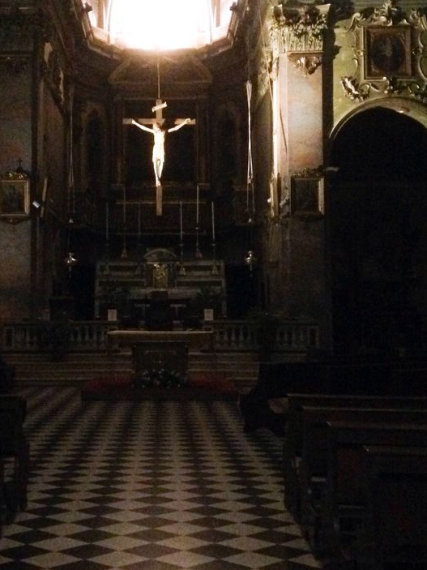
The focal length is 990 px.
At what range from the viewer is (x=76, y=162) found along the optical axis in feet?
97.4

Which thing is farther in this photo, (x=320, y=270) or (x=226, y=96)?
(x=226, y=96)

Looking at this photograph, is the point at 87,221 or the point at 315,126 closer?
the point at 315,126

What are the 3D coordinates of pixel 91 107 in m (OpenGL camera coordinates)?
(-3.87, 5.65, -31.15)

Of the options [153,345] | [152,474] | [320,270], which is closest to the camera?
[152,474]

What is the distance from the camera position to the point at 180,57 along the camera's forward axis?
1247 inches

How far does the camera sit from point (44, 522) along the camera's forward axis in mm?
6908

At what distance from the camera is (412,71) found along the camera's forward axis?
2098cm

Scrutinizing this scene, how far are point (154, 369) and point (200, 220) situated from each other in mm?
15094

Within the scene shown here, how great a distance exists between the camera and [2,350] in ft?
62.1

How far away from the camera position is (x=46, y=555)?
237 inches

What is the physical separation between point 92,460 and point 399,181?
17.3 meters

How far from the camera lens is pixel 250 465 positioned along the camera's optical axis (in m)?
9.45

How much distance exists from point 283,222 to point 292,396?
1379cm

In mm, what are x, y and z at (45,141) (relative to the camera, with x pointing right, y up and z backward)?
(-3878, 3314, -22606)

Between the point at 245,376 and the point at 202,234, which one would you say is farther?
the point at 202,234

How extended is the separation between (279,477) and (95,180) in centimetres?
2299

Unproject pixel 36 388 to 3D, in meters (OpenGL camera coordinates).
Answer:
(-3.08, -1.80, -17.21)

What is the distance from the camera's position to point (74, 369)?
59.8ft

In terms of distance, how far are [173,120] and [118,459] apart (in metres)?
22.9

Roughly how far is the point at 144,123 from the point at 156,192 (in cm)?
222

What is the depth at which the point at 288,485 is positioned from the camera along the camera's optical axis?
7.42 metres

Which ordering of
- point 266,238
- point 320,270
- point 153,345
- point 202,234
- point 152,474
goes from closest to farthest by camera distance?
point 152,474
point 153,345
point 320,270
point 266,238
point 202,234
